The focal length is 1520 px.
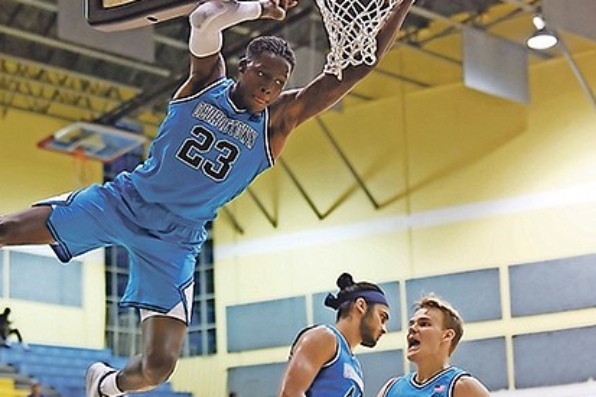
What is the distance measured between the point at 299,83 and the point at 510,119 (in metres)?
4.99

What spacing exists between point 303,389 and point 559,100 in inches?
789

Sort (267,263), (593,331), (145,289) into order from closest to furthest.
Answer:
(145,289) < (593,331) < (267,263)

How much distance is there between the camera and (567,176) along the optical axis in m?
27.1

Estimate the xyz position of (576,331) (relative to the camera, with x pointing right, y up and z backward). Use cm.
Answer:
(484, -231, -2654)

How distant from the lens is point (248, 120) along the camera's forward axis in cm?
769

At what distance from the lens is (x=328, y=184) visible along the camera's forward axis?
30473 mm

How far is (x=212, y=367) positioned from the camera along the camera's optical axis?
3087cm

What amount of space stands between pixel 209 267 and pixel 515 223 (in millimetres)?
7500

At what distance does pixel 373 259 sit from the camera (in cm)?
2946

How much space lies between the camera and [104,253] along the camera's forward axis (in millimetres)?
31024

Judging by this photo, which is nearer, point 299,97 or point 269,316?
point 299,97

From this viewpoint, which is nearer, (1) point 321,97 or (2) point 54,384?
(1) point 321,97

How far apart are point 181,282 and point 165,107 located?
76.2 ft

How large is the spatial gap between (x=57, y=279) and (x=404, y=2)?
2250 centimetres

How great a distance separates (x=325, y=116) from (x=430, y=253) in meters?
4.02

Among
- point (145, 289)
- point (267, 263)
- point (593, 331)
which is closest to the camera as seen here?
point (145, 289)

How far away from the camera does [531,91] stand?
2792cm

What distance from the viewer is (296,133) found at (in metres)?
31.0

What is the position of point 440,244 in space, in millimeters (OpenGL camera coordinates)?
(2683, -867, -28607)

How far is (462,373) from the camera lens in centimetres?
778

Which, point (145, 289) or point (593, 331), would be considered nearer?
point (145, 289)

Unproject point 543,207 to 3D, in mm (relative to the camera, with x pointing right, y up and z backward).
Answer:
(4398, -155, -27342)
